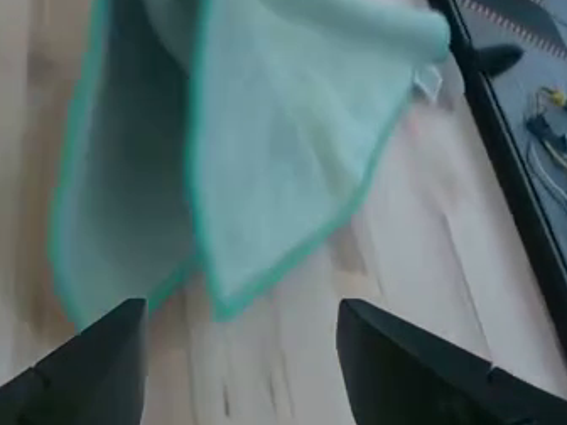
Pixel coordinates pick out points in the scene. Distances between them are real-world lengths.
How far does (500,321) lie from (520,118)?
2.735m

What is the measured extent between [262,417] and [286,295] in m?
0.066

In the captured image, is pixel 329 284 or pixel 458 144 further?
pixel 458 144

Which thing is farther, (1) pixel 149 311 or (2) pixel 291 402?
(2) pixel 291 402

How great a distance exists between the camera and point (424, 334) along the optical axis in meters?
0.092

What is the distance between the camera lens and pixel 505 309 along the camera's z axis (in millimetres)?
420

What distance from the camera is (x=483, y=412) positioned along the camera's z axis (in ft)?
0.216

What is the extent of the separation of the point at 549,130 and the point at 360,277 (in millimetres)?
3007

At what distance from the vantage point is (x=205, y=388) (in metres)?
0.235

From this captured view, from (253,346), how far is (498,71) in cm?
42.7

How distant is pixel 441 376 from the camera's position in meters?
0.075

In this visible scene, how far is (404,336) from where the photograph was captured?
90 mm

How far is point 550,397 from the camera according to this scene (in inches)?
2.83

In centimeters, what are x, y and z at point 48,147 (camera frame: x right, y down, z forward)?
(-10.7, -3.0, 23.7)

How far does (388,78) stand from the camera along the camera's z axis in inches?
17.67

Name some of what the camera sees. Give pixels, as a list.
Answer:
- towel (232, 139)

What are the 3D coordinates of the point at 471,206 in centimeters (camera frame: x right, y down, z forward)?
(14.4, -0.4, 45.9)

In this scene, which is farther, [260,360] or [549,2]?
[549,2]
